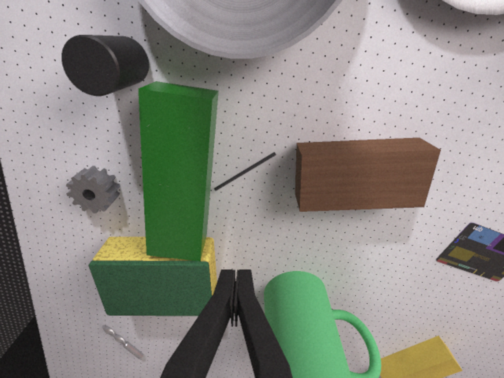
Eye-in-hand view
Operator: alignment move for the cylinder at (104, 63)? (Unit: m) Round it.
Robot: To aim the arm at the cylinder at (104, 63), jog it 0.08 m to the left and 0.10 m up.
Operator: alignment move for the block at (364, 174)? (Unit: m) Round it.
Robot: To aim the arm at the block at (364, 174), jog it 0.09 m to the right and 0.02 m up.
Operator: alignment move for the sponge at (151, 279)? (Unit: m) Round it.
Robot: To aim the arm at the sponge at (151, 279), jog it 0.08 m to the left and 0.08 m down.
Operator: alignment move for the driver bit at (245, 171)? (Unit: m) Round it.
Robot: To aim the arm at the driver bit at (245, 171), jog it 0.00 m to the right and 0.01 m up.
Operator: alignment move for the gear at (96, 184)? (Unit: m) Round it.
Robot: To aim the arm at the gear at (96, 184), jog it 0.12 m to the left and 0.00 m up.
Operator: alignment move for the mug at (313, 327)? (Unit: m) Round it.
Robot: To aim the arm at the mug at (313, 327), jog it 0.06 m to the right and 0.11 m down.
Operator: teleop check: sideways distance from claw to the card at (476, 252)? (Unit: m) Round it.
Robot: For the fingers to line up with the card at (476, 252), the hand should shift 0.24 m to the right.
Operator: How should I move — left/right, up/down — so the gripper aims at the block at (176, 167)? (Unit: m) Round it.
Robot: In the plane normal to the approach direction, the tool must move to align with the block at (176, 167) by 0.05 m to the left and 0.03 m up.
